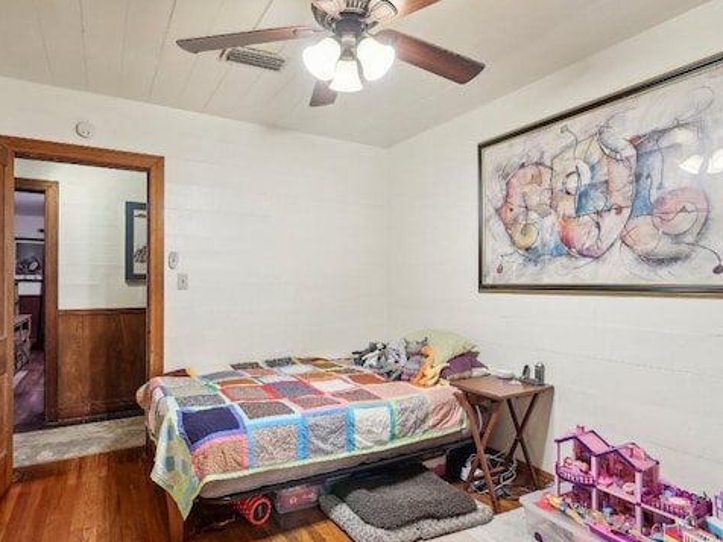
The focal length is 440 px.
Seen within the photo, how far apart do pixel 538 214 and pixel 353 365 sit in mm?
1748

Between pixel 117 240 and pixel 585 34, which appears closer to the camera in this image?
pixel 585 34

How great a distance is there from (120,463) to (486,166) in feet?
10.9

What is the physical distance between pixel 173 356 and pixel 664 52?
3448 mm

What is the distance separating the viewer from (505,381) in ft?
9.14

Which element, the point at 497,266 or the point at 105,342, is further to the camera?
the point at 105,342

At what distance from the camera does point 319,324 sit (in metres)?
3.89

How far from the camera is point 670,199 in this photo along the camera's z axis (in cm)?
224

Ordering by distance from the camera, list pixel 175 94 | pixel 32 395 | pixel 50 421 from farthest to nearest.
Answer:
1. pixel 32 395
2. pixel 50 421
3. pixel 175 94

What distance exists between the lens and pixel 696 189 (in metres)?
2.16

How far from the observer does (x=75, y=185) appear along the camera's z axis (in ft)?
13.0

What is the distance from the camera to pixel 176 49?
8.06 ft

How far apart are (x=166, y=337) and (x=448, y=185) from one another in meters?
2.44

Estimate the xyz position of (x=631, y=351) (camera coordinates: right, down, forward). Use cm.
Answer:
(139, 42, 238)

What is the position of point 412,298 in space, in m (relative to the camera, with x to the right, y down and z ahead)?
(0.44, 0.24, 3.92)

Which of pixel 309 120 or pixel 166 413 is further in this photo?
pixel 309 120

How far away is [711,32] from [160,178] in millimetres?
3253

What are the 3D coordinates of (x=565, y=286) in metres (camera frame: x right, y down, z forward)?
(1.19, 0.09, 2.69)

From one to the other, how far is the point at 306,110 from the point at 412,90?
823 mm

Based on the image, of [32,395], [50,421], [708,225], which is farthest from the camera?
[32,395]

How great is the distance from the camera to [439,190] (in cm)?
366

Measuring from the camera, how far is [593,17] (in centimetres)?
223

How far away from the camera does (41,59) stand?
2514 mm
